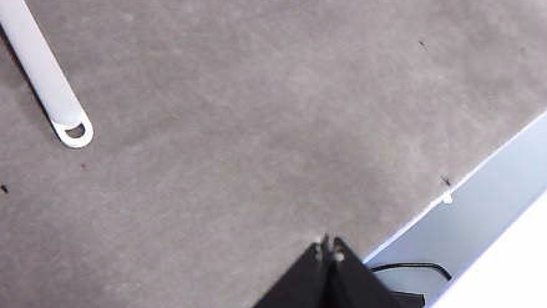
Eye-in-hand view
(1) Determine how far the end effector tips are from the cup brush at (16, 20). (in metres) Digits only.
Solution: 0.303
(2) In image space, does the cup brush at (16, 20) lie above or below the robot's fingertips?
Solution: above
